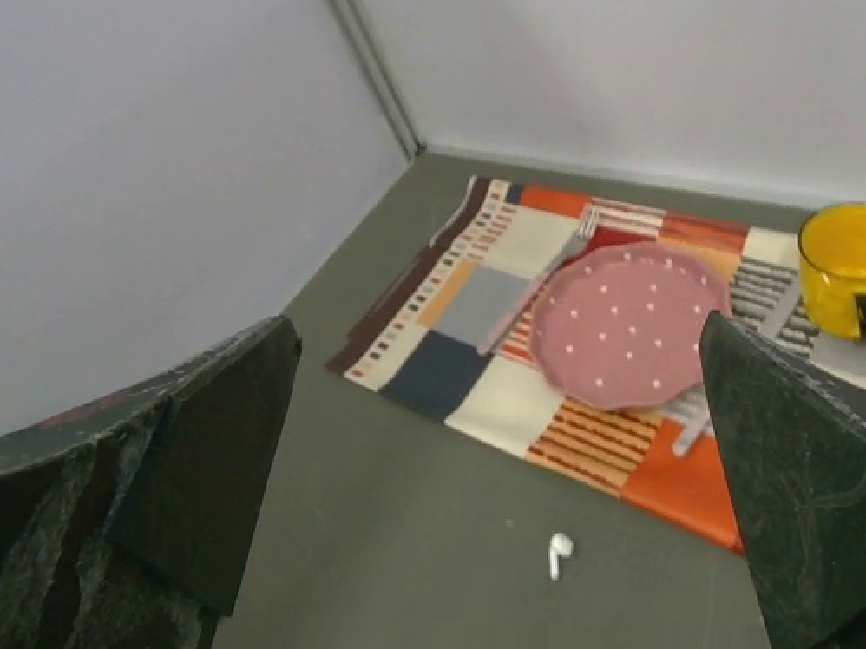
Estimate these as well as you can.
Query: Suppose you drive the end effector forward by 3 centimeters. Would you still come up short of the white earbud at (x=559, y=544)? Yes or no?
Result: Yes
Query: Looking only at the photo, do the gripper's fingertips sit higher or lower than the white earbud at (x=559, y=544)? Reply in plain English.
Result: The gripper's fingertips are higher in the photo.
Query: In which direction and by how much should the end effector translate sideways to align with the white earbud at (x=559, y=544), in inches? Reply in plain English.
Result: To be in line with the white earbud at (x=559, y=544), the fingertips should slide 1.5 inches right.
